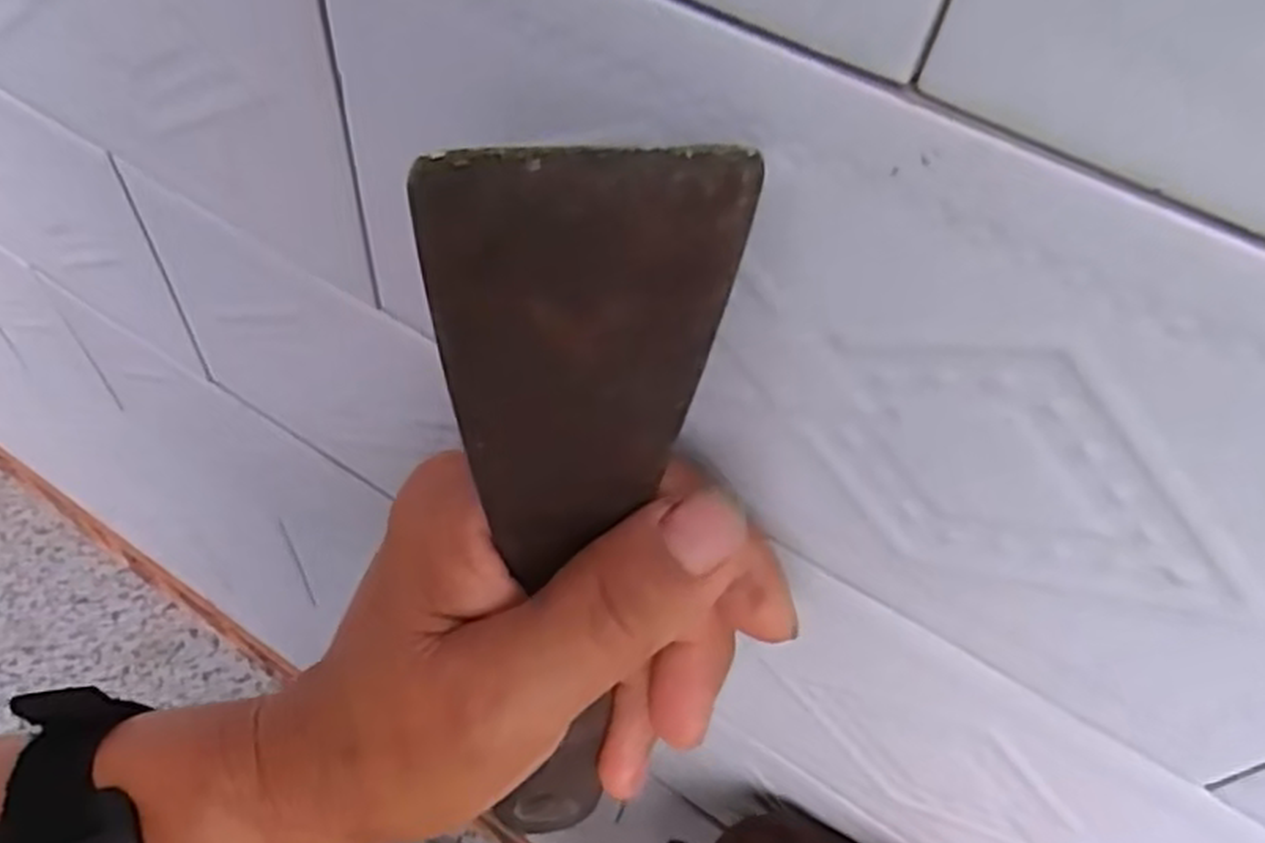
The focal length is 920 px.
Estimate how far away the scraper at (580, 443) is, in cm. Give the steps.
Edge pixels: (571, 145), (571, 827)
Physical size ≈ 13.6 cm
Size in the image = 827 - 145 = 682 px
Distance = focal length · physical size / size in the image = 920 · 13.6 / 682 = 18.3 cm
